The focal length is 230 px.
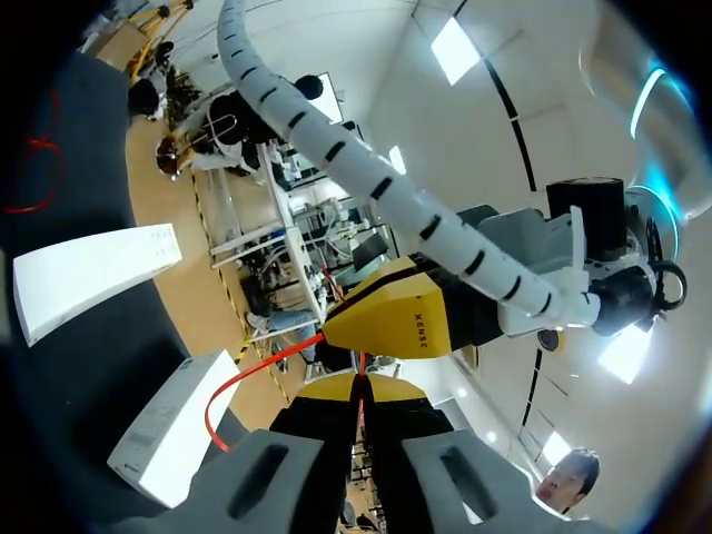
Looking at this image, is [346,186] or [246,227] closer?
[346,186]

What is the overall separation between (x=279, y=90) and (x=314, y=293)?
1.858m

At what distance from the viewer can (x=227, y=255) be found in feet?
6.425

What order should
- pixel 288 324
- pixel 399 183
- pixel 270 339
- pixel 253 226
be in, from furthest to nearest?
pixel 253 226
pixel 270 339
pixel 288 324
pixel 399 183

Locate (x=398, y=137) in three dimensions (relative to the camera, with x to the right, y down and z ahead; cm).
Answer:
(68.0, -248.9, 378.7)

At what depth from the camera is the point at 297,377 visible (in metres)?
2.673

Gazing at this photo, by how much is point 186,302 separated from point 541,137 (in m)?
2.694

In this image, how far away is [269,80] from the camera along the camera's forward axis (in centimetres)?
6.4

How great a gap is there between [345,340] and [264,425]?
2040mm

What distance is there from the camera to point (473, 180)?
2.280 m

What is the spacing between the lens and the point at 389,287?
0.288ft

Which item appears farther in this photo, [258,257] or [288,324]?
[258,257]

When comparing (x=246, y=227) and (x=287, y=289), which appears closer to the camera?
(x=246, y=227)

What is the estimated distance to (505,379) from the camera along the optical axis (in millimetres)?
2621

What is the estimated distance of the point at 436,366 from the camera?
17.115 feet

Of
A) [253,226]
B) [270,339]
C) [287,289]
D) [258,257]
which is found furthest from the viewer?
[287,289]

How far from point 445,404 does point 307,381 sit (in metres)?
4.185

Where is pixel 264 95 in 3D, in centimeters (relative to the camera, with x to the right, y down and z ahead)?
(-3.7, -6.7, 6.4)

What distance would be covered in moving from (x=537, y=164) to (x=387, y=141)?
3770mm

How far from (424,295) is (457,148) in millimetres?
2865

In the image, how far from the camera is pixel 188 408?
0.621 ft

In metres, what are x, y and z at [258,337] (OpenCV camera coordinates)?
(-0.886, 0.560, 1.822)

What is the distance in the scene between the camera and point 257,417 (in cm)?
148.6
